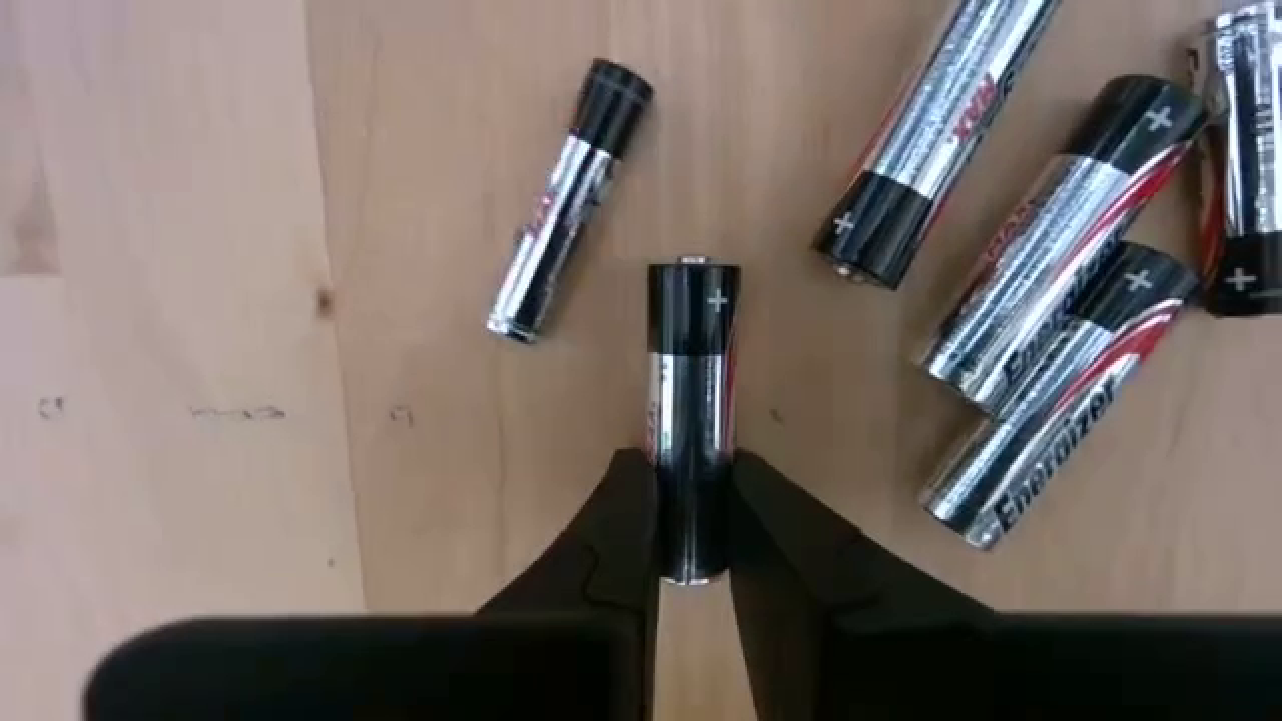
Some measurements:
What is the camera-frame offset (left/right, up/down, forward/back) of the thin battery at (990, 481) relative to the dark battery at (692, 283)?
[1] 1.7 inches left, 1.1 inches up, 0.2 inches forward
[2] 1.7 inches right, 1.1 inches up, 0.2 inches forward
[3] 1.7 inches left, 1.1 inches down, 0.2 inches forward
[4] 1.7 inches right, 1.1 inches down, 0.2 inches forward
-> 4
So the gripper opens to 0.99 inches. Is the thin battery at (990, 481) narrow enough for it?
[1] No
[2] Yes
-> 2
Does the dark battery at (692, 283) measure wider than 0.9 inches?
[1] Yes
[2] No
-> 2
